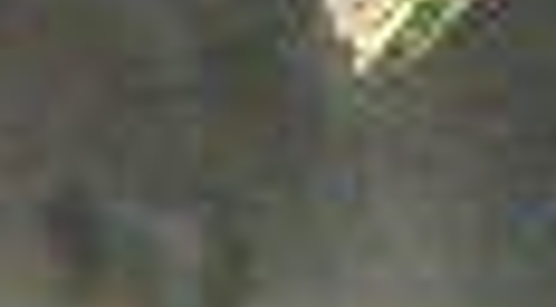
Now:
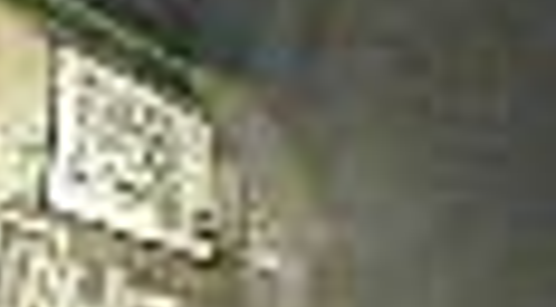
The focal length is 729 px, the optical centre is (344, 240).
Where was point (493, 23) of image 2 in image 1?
out of view
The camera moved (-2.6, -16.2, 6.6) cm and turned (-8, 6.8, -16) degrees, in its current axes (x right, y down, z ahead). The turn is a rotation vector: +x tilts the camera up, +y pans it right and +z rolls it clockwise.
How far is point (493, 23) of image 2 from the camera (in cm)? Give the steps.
Same point in image 1: out of view, so can't triangulate
Depth by eye ≈ 35.0 cm
